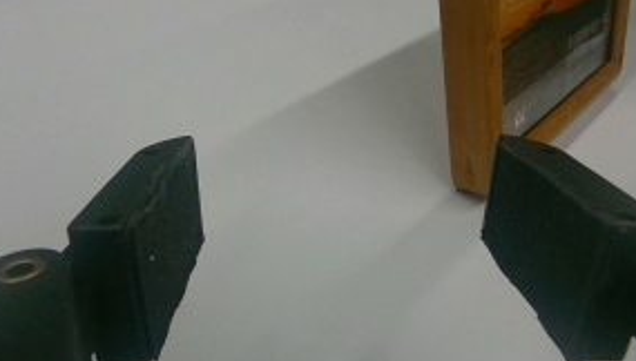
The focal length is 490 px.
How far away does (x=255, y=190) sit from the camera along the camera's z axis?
215mm

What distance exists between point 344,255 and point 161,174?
12.0 cm

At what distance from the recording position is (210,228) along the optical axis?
0.647 feet

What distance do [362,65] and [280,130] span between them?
0.288 ft

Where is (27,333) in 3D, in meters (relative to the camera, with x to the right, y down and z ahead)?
(-0.036, 0.019, 0.058)

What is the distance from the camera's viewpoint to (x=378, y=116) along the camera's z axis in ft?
0.883

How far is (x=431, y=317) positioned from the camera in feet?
0.593

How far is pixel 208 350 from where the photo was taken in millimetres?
160

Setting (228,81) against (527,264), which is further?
(228,81)

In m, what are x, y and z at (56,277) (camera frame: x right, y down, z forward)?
(-0.037, 0.014, 0.068)

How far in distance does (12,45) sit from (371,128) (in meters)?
0.205

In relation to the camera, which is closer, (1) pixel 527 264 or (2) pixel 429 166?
(1) pixel 527 264

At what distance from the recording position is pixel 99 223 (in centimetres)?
7.3

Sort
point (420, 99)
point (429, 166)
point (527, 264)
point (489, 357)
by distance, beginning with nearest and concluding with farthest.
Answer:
point (527, 264) → point (489, 357) → point (429, 166) → point (420, 99)

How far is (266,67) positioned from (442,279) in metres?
0.164

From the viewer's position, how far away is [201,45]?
0.296 m

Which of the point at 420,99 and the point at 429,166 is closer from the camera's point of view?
the point at 429,166

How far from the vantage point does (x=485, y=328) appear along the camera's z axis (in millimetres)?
181

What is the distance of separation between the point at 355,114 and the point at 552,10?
10.7 cm

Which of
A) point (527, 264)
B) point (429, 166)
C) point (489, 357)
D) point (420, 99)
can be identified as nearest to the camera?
point (527, 264)

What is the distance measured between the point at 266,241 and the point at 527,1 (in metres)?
0.152

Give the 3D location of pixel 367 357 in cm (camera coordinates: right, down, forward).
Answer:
(1.7, 6.1, 16.6)

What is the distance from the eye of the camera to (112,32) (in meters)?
0.293
